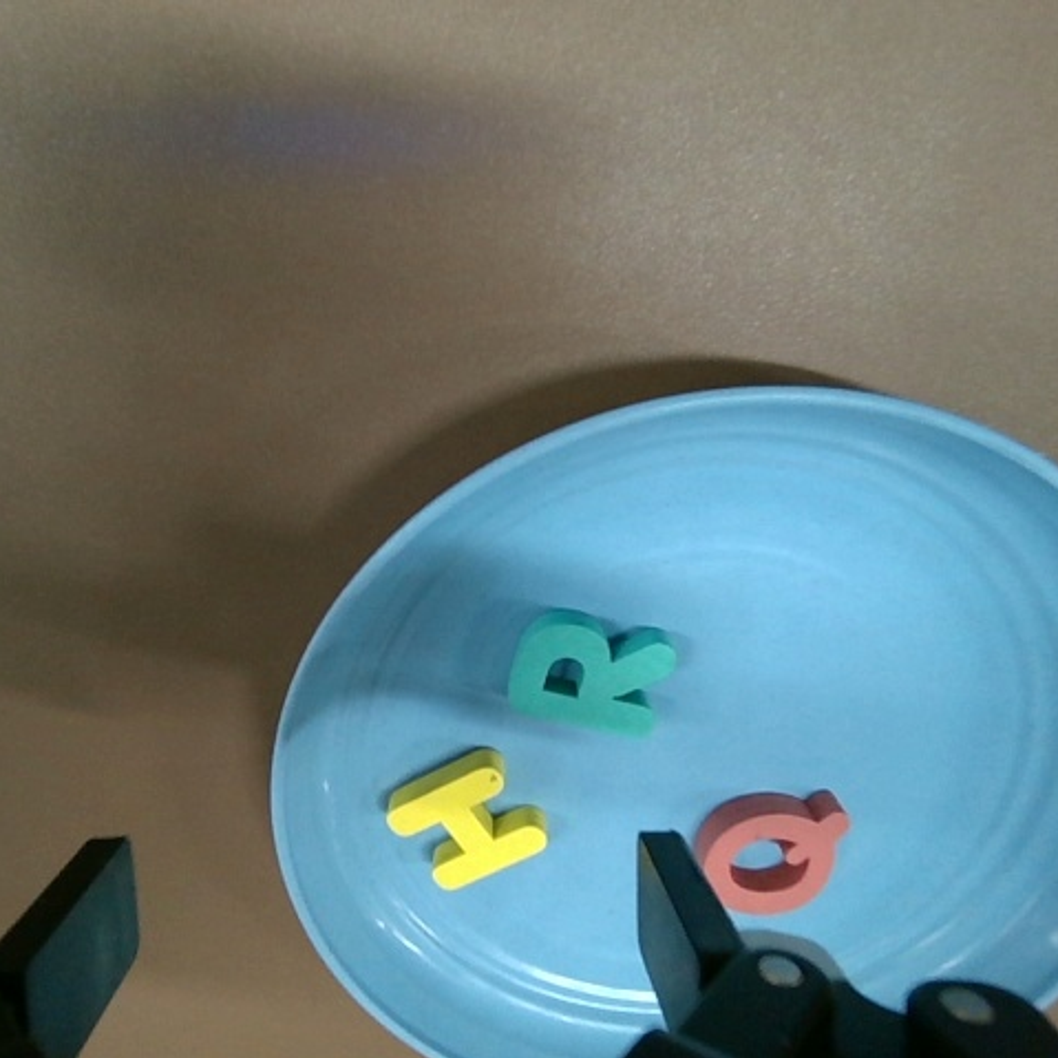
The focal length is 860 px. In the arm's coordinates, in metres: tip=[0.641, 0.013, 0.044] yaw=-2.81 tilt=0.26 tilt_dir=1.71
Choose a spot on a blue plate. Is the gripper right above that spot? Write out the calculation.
Blue plate: pixel (904, 608)
Going straight down, the gripper lands at: (405, 724)
Gap right in the image ≈ 0.111 m
Gap up in the image ≈ 0.031 m
Image right, in the arm's axes = (cos(yaw), sin(yaw)) = (cos(-2.81), sin(-2.81)) = (-0.946, -0.326)
Image up, in the arm's axes = (-sin(yaw), cos(yaw)) = (0.326, -0.946)
Move = gap right × image right + gap up × image up = 0.111 × (-0.946, -0.326) + 0.031 × (0.326, -0.946) = (-0.095, -0.066) m
Goal = tip + move = (0.641, 0.013) + (-0.095, -0.066) = (0.546, -0.053) m
Length of the move = √((-0.095)² + (-0.066)²) = 0.116 m
Lined up (within 0.02 m)? 0.116 ≥ 0.02, so no
